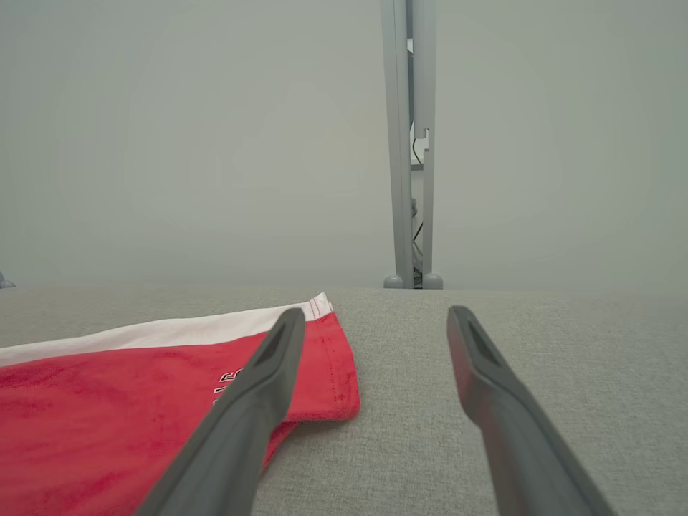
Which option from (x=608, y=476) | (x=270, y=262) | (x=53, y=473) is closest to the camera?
(x=608, y=476)

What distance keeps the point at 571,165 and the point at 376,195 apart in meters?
0.32

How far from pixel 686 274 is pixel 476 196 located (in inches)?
15.61

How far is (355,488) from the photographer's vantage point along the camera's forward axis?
0.580 feet

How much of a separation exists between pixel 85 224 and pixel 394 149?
668mm

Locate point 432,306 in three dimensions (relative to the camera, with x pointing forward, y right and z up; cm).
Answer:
(34.9, 8.9, -4.9)

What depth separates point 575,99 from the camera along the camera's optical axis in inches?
20.09

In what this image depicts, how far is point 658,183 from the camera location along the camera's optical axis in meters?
0.52

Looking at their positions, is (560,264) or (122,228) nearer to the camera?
(560,264)

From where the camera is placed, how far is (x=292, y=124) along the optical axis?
2.032ft

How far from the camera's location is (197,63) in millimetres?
612

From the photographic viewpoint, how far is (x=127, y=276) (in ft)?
2.72

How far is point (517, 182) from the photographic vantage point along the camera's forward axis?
57.8 centimetres

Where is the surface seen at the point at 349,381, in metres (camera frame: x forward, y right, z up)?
(0.240, 0.004, -0.086)

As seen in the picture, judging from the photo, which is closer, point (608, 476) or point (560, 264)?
point (608, 476)

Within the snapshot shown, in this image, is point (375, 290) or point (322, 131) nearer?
point (375, 290)

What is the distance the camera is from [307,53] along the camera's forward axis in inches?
22.46

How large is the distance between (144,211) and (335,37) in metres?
0.49

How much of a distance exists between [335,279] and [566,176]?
0.45 m

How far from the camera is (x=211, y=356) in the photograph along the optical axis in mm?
278

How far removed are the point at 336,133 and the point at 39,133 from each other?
582 mm

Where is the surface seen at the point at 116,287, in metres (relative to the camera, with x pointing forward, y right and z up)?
(0.487, -0.301, -0.039)

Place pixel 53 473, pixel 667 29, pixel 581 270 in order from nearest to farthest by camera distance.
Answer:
pixel 53 473
pixel 667 29
pixel 581 270
